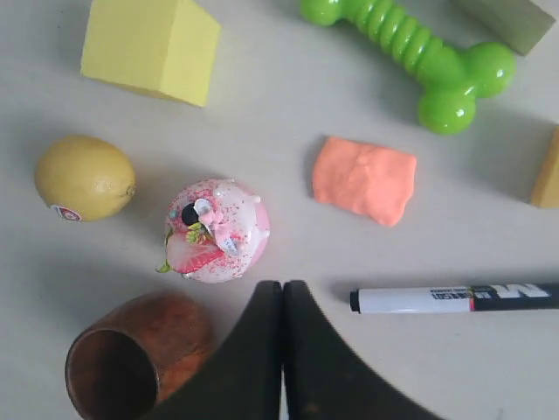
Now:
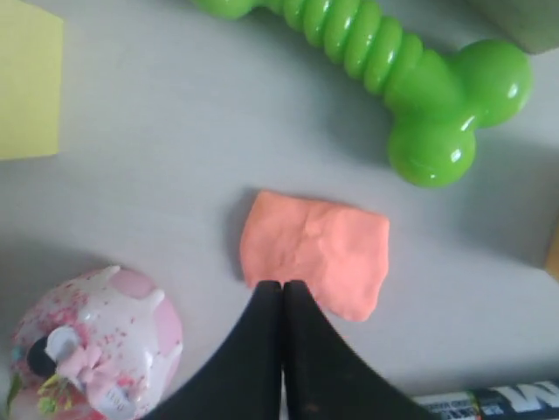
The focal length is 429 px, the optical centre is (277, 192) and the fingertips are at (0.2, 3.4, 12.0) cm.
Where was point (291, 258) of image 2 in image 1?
[346, 178]
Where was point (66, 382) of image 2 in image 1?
[203, 228]
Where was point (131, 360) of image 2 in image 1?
[240, 224]
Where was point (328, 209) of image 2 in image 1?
[374, 148]
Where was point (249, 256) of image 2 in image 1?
[318, 178]
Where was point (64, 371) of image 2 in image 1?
[202, 220]
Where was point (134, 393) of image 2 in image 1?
[239, 244]
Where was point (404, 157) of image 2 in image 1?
[427, 113]
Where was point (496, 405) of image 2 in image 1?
[486, 292]
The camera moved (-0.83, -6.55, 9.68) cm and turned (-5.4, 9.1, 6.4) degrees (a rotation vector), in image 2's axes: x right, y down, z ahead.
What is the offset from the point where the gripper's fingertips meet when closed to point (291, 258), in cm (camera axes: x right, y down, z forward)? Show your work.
In image 1: (346, 178)
Lens distortion: small
Corrected for the turn = (346, 178) rotated by (5.4, -9.1, -6.4) degrees = (273, 134)
Disparity in y = 134 - 258 = -124 px
Pixels from centre = 134 - 192 = -58 px
Depth = (focal length * move down - pixels from centre * move ahead) / disparity = (429 * (-6.55) - (-58) * 9.68) / (-124) = (-2809.95 - (-561.44)) / (-124) = -2248.51 / (-124) = 18.1 cm
Right of the camera = (x - centre x) * depth / focal length = (291 - 277) * 18.1 / 429 = 0.6 cm
Down from the camera = (y - centre y) * depth / focal length = (258 - 192) * 18.1 / 429 = 2.8 cm
From the fingertips = (right, down, depth) - fingertips = (0.6, 2.8, 18.1) - (0.2, 3.4, 12.0) = (0.4, -0.6, 6.1) cm
Would the fingertips close on that exact spot? no
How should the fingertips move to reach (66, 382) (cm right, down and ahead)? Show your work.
In image 1: (203, 228)
Lens distortion: small
Corrected for the turn = (203, 228) rotated by (5.4, -9.1, -6.4) degrees = (133, 200)
Disparity in y = 200 - 382 = -182 px
Pixels from centre = 200 - 192 = 8 px
Depth = (focal length * move down - pixels from centre * move ahead) / disparity = (429 * (-6.55) - 8 * 9.68) / (-182) = (-2809.95 - 77.44) / (-182) = -2887.39 / (-182) = 15.9 cm
Right of the camera ≈ -7.7 cm
Down from the camera ≈ 6.9 cm
From the fingertips = (right, down, depth) - fingertips = (-7.7, 6.9, 15.9) - (0.2, 3.4, 12.0) = (-7.9, 3.5, 3.9) cm
Would the fingertips close on that exact spot? no
